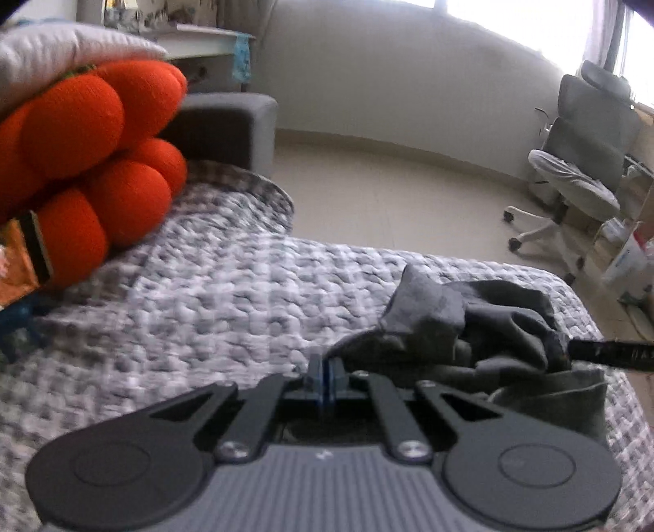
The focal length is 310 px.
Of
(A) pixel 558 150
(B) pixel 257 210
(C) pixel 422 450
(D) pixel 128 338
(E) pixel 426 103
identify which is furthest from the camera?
(E) pixel 426 103

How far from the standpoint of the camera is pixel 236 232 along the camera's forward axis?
405 millimetres

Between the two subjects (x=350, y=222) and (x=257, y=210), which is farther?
(x=350, y=222)

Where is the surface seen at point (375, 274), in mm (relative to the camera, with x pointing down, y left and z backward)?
(-17, -61, -355)

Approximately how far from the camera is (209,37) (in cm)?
89.6

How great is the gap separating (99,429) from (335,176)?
1633 millimetres

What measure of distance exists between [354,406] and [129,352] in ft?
0.73

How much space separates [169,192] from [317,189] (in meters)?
1.14

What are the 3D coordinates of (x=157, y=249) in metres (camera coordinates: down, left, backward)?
(-0.048, 0.200, -0.332)

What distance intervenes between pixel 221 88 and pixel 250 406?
190.0cm

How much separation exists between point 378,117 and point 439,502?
2.12 metres

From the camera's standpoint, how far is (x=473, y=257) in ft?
3.84

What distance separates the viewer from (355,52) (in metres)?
1.48

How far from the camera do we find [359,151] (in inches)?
74.65

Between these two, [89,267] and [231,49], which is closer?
[89,267]

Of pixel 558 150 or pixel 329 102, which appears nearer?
pixel 558 150

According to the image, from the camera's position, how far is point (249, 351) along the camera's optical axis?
251 millimetres

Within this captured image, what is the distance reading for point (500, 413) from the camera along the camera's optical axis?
0.243 feet

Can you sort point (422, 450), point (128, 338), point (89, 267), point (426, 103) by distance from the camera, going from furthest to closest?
1. point (426, 103)
2. point (89, 267)
3. point (128, 338)
4. point (422, 450)

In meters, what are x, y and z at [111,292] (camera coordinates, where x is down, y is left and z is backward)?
(0.004, 0.244, -0.292)

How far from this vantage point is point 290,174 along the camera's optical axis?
5.002 feet

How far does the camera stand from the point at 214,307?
0.898 feet

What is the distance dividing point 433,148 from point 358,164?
0.64 metres
